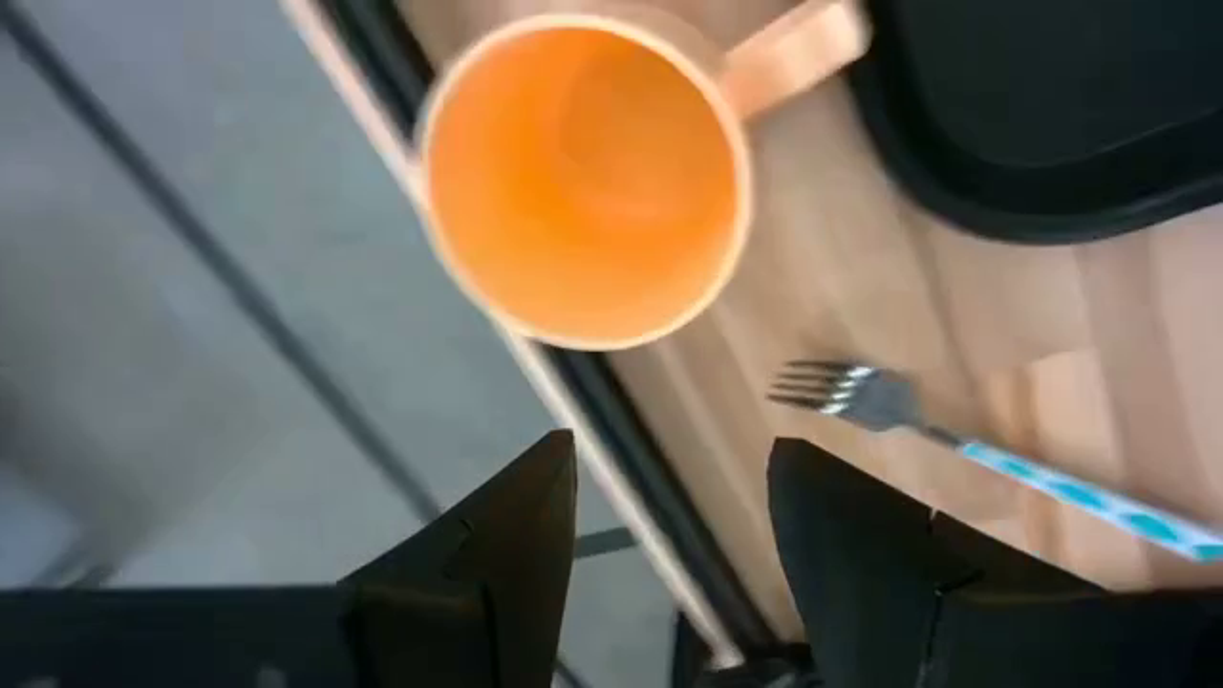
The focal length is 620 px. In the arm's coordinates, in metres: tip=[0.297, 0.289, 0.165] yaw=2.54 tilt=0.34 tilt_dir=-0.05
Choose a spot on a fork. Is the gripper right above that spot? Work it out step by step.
Fork: at (860, 392)
Spot straight below the gripper: (760, 207)
Error right in the picture ~ 0.050 m
Error up in the picture ~ -0.077 m
Picture right, in the arm's axes = (cos(yaw), sin(yaw)) = (cos(2.54), sin(2.54)) = (-0.824, 0.566)
Picture up, in the arm's axes = (-sin(yaw), cos(yaw)) = (-0.566, -0.824)
Move = error right * picture right + error up * picture up = 0.050 * (-0.824, 0.566) + (-0.077) * (-0.566, -0.824) = (0.002, 0.092) m
Target = tip + move = (0.297, 0.289) + (0.002, 0.092) = (0.299, 0.381) m
Distance to move = sqrt(0.002**2 + 0.092**2) = 0.092 m
Lined up (within 0.02 m)? 0.092 >= 0.02, so no
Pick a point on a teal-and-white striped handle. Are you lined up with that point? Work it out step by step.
Teal-and-white striped handle: at (1139, 518)
Spot straight below the gripper: (760, 207)
Error right in the picture ~ 0.175 m
Error up in the picture ~ -0.127 m
Picture right, in the arm's axes = (cos(yaw), sin(yaw)) = (cos(2.54), sin(2.54)) = (-0.824, 0.566)
Picture up, in the arm's axes = (-sin(yaw), cos(yaw)) = (-0.566, -0.824)
Move = error right * picture right + error up * picture up = 0.175 * (-0.824, 0.566) + (-0.127) * (-0.566, -0.824) = (-0.072, 0.204) m
Target = tip + move = (0.297, 0.289) + (-0.072, 0.204) = (0.225, 0.493) m
Distance to move = sqrt((-0.072)**2 + 0.204**2) = 0.216 m
Lined up (within 0.02 m)? 0.216 >= 0.02, so no
